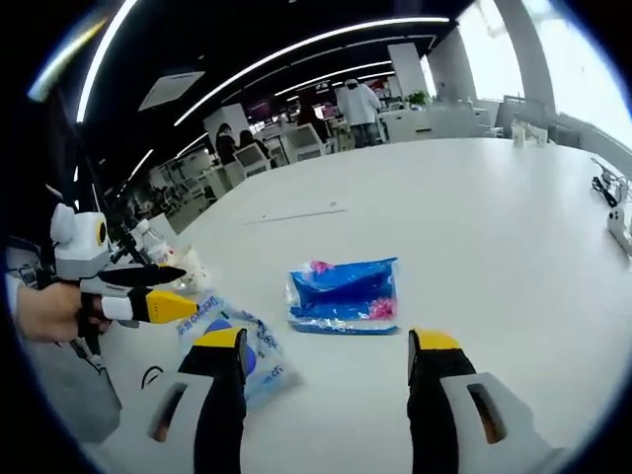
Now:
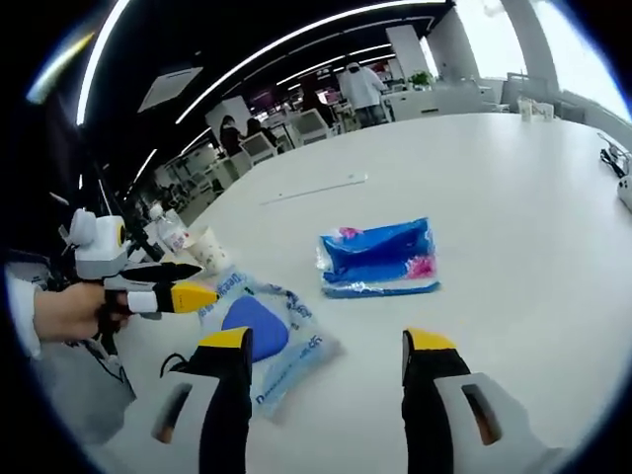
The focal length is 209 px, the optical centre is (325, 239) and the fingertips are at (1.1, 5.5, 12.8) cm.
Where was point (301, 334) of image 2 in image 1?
[266, 362]
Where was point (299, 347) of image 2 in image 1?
[263, 374]
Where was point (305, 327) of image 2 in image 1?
[270, 356]
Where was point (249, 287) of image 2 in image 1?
[224, 312]
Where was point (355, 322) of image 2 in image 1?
[315, 356]
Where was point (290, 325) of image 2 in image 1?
[257, 353]
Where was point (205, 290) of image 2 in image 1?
[183, 300]
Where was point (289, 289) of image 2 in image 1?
[260, 319]
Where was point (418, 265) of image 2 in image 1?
[380, 307]
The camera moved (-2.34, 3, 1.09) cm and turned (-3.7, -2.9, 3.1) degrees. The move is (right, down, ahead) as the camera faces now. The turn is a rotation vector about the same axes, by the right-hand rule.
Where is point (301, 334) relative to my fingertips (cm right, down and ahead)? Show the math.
In image 1: (266, 362)
Lens distortion: too large to triangulate
Depth ≈ 19.2 cm
Right of the camera ≈ -2.4 cm
Down from the camera ≈ 9.5 cm
Offset = (right, down, depth) − fingertips = (-2.4, 9.5, 19.2) − (1.1, 5.5, 12.8) = (-3.5, 4.0, 6.4) cm
Between the fingers? no
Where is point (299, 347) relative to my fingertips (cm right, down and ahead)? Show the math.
In image 1: (263, 374)
Lens distortion: too large to triangulate
Depth ≈ 18.2 cm
Right of the camera ≈ -2.5 cm
Down from the camera ≈ 10.4 cm
Offset = (right, down, depth) − fingertips = (-2.5, 10.4, 18.2) − (1.1, 5.5, 12.8) = (-3.6, 4.9, 5.4) cm
Between the fingers? no
